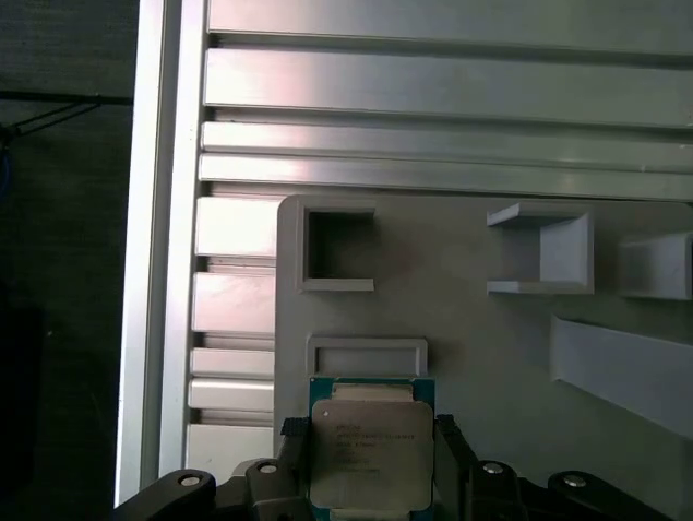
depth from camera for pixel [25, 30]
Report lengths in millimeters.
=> 1105 mm
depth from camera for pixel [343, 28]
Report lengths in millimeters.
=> 231 mm
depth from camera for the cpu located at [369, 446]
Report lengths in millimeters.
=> 149 mm
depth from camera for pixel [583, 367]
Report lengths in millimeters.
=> 196 mm
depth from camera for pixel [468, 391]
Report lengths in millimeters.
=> 219 mm
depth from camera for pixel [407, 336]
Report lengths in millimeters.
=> 220 mm
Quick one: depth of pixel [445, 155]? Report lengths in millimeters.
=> 231 mm
